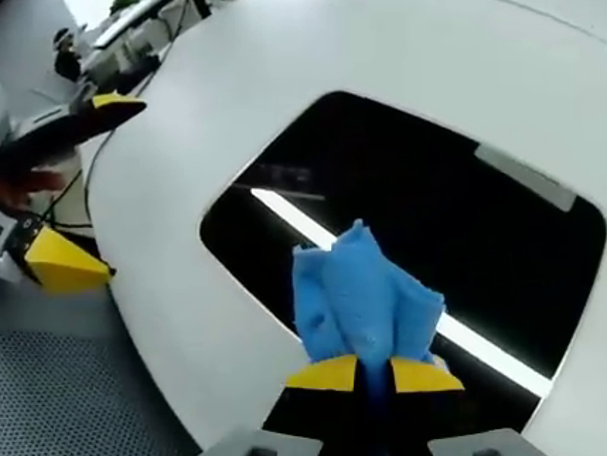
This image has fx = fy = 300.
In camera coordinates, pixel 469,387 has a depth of 4.3 in.
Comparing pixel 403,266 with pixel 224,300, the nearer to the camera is pixel 403,266.
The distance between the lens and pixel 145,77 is 17.7 in.
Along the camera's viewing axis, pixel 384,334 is 4.5 in out.
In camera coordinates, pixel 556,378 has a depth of 3.7 in.
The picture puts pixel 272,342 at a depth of 6.2 in.
